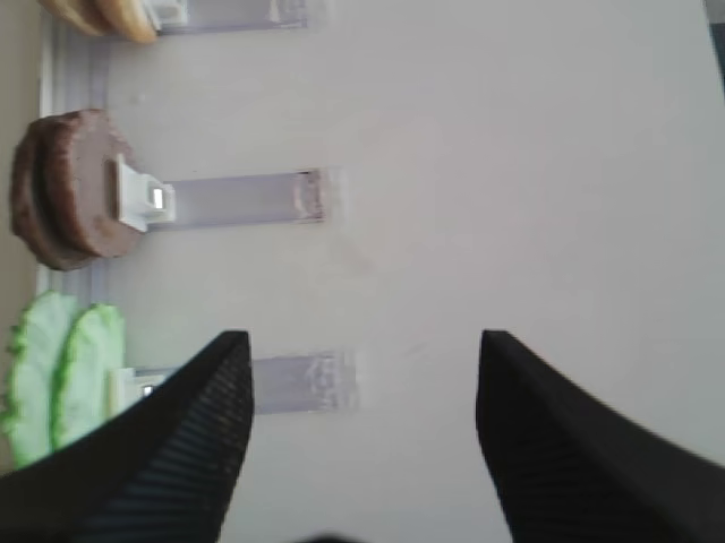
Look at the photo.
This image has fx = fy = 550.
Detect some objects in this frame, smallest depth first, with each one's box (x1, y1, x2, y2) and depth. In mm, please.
- green cucumber slice: [1, 291, 77, 468]; 253 mm
- brown meat patty: [10, 118, 93, 270]; 291 mm
- green cucumber slice: [51, 304, 125, 449]; 295 mm
- brown meat patty: [45, 110, 143, 258]; 301 mm
- white plastic slider: [117, 154, 177, 233]; 342 mm

